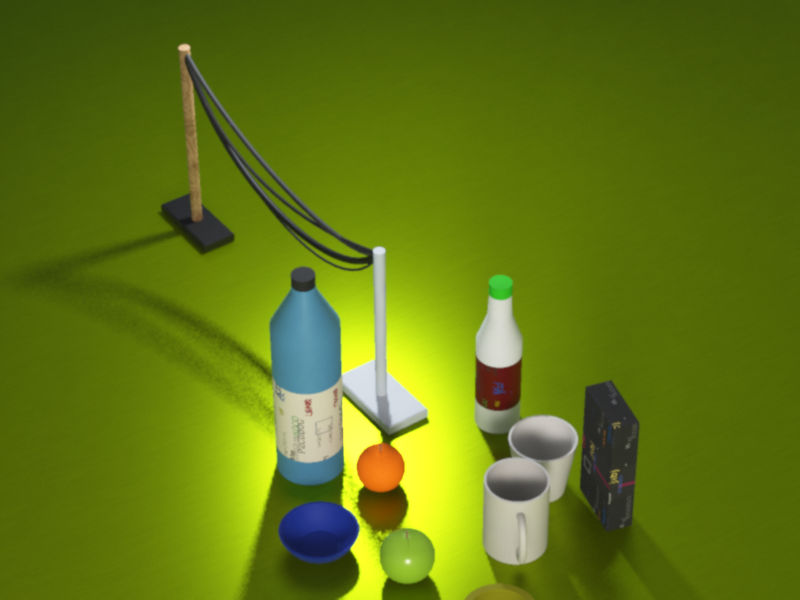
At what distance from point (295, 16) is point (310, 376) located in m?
1.131

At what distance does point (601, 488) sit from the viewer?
294.6 cm

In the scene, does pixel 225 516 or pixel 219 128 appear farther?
pixel 219 128

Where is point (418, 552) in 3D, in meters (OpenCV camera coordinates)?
(0.022, 0.305, 2.862)

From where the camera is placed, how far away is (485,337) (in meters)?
3.023

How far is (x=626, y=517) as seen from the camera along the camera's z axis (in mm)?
2962

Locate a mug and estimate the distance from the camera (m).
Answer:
[516, 510], 2.865 m

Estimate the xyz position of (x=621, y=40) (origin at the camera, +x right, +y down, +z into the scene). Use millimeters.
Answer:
(359, -421, 3837)

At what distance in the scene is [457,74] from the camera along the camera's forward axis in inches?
148.19

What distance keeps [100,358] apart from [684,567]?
859mm

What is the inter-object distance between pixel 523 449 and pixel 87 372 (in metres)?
0.617

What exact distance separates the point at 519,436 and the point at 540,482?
104mm

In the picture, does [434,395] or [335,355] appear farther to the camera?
[434,395]

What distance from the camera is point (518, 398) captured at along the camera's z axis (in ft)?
10.140

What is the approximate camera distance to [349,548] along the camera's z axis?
2903 millimetres

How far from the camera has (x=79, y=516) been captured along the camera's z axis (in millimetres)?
2994

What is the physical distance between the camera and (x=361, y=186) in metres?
3.534

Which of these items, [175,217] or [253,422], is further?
[175,217]
